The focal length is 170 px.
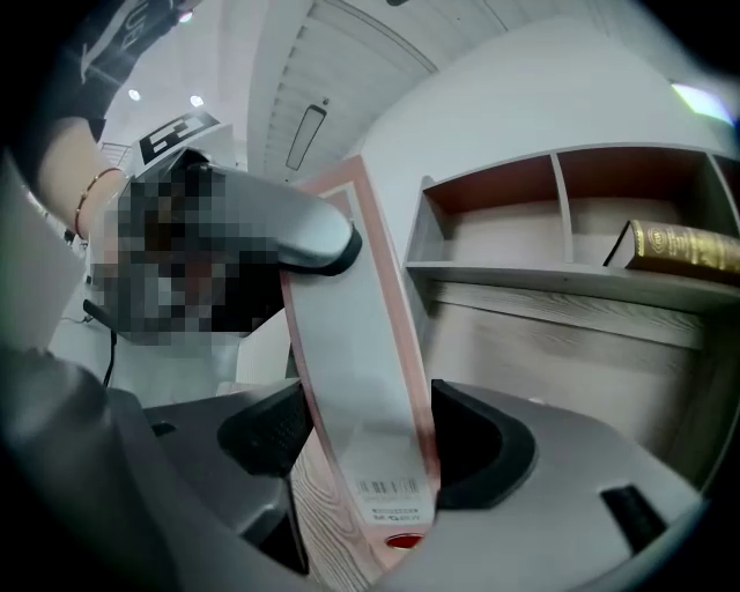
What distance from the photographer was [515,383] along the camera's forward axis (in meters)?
0.261

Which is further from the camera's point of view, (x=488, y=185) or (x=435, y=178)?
(x=435, y=178)

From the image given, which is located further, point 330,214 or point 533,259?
point 533,259

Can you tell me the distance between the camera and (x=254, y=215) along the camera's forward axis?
82mm

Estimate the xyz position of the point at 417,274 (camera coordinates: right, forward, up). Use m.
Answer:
(0.113, 0.415, 0.053)

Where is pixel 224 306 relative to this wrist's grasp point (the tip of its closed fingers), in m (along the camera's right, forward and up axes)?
(-0.124, 0.024, 0.044)

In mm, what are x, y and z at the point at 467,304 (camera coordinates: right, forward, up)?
(223, 375, -19)

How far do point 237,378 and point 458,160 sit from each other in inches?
55.17

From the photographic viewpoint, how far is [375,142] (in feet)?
3.807

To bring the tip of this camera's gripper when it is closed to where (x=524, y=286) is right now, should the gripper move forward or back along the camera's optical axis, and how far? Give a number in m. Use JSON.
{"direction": "forward", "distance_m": 0.152}

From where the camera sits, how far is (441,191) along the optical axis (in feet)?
1.255

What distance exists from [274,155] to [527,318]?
3.488 meters

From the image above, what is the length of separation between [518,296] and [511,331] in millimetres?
70

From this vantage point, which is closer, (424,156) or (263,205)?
(263,205)

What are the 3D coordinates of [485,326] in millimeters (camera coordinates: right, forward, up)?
(246, 338, -65)

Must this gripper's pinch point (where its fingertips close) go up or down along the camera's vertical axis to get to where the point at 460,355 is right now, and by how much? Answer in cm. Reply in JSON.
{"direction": "down", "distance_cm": 8.4}

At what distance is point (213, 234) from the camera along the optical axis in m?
0.077

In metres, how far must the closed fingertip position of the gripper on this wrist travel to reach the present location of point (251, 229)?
0.110

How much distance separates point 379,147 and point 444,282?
4.083 ft

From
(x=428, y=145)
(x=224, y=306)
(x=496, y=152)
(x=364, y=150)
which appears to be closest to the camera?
(x=224, y=306)

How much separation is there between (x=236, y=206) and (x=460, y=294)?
0.429 m

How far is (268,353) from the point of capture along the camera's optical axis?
2.700 ft

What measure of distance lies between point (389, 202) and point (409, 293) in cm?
57.7

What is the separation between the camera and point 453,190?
36.3 cm

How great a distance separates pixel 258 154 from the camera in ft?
6.870

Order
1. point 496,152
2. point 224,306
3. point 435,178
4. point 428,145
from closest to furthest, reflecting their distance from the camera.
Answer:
point 224,306
point 496,152
point 435,178
point 428,145

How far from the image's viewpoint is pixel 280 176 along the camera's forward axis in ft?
8.804
